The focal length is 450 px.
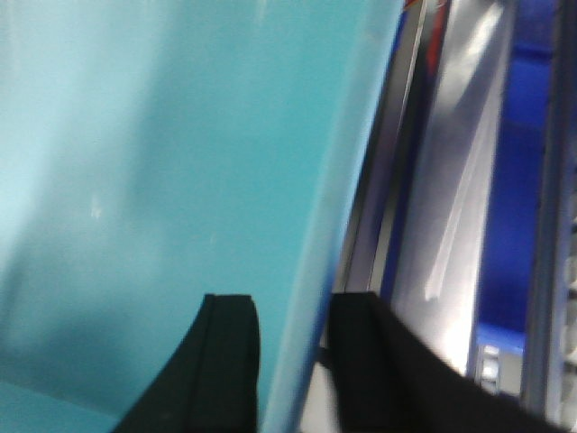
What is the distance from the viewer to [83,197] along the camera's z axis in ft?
0.727

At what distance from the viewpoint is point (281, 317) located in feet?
0.684

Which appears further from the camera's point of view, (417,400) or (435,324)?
(435,324)

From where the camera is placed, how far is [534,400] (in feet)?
0.736

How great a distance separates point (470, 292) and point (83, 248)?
189mm

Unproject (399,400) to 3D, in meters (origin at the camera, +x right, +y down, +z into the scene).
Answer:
(0.019, 0.034, 0.077)

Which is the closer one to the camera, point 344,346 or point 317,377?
point 344,346

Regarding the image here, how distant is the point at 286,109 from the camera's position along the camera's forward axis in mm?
222

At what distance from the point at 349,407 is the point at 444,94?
8.64 inches

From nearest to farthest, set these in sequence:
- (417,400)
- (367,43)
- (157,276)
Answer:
(417,400), (367,43), (157,276)

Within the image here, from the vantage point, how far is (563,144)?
253mm

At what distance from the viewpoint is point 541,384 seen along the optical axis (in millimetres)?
227

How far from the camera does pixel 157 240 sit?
20.8 cm

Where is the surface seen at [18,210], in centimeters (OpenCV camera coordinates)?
(-13.4, 0.5, 22.3)

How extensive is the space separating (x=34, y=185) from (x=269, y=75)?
129 mm

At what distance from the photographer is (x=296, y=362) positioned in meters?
0.125

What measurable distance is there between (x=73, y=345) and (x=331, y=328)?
16.4 cm

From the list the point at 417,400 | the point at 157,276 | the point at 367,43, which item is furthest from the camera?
the point at 157,276

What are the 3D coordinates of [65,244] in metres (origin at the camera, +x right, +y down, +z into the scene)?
(-0.108, 0.021, 0.219)

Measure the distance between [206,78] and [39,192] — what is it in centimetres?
10.1

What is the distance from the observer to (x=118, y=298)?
0.696ft

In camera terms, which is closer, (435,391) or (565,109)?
(435,391)

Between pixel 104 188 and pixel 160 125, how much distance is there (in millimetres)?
41
